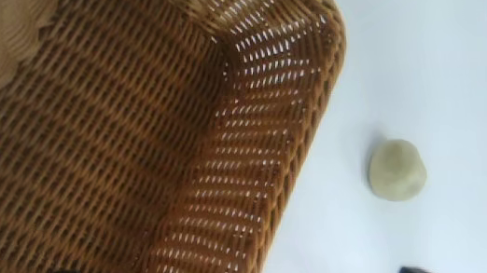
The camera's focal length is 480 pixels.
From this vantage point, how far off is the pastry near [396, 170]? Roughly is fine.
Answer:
The pastry near [396, 170] sits about 46 centimetres away.
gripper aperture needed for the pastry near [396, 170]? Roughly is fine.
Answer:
Something like 5 centimetres.
